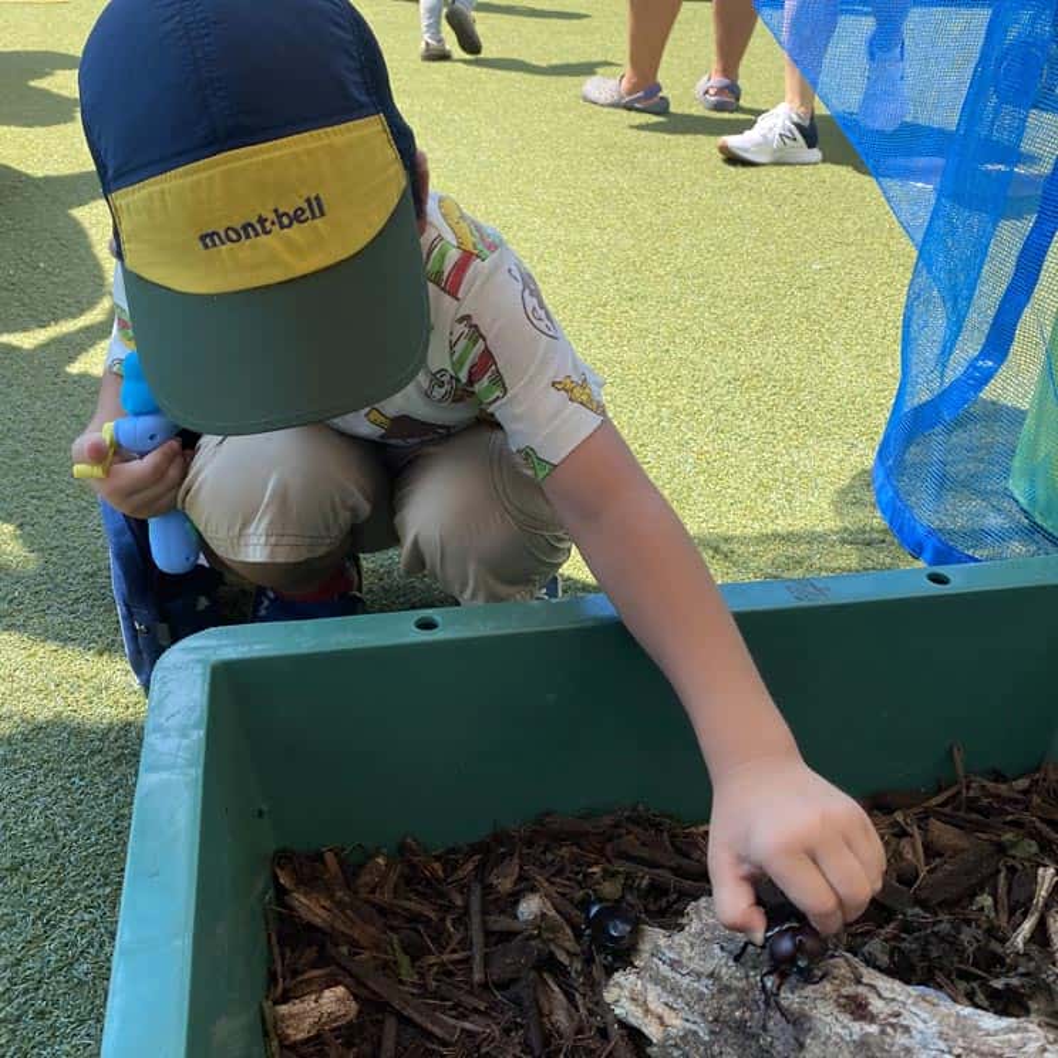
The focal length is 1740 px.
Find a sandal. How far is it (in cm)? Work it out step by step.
Location: (620, 100)
Endpoints: (582, 88), (667, 104)
Span in pixels = √((667 - 582)² + (104 - 88)²) = 86 px
Actual span ≈ 17.9 cm
Depth = focal length · actual span / span in pixels = 1740 · 17.9 / 86 = 362.2 cm
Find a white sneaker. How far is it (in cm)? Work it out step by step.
Location: (775, 141)
Endpoints: (717, 145), (818, 137)
Span in pixels = √((818 - 717)² + (145 - 137)²) = 101 px
Actual span ≈ 18.4 cm
Depth = focal length · actual span / span in pixels = 1740 · 18.4 / 101 = 317.0 cm
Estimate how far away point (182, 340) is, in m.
1.25
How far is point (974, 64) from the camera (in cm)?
165.2
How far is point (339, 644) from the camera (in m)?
1.30
